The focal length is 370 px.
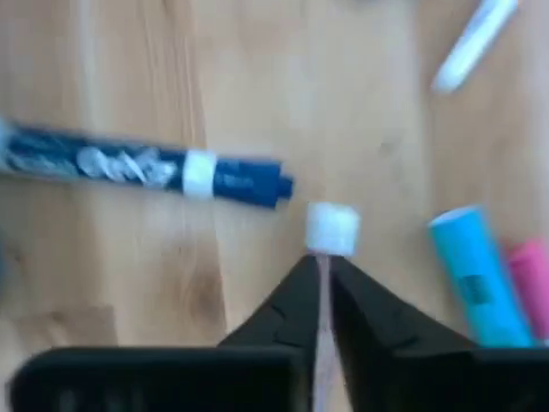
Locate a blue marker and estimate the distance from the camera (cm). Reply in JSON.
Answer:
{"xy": [118, 166], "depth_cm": 13.3}

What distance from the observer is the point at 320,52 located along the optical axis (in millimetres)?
148

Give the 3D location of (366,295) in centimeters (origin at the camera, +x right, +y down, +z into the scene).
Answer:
(2.0, 1.9, 7.8)

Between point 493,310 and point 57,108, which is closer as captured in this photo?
point 493,310

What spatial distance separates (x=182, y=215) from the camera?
14.9cm

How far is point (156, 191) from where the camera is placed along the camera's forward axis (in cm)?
14.9

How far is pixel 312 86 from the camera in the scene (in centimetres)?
14.8

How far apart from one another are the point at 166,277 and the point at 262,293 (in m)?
0.04

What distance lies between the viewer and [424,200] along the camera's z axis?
0.15 meters

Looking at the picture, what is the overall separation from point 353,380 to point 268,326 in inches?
1.16

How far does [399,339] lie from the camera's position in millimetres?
60

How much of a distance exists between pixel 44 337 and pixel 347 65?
0.531ft

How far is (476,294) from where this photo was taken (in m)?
0.13

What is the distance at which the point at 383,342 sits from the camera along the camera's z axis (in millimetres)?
61

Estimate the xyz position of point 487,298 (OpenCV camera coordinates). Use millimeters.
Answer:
(77, 33, 129)

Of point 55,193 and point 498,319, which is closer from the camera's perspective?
point 498,319

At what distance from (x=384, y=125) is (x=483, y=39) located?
0.05 m
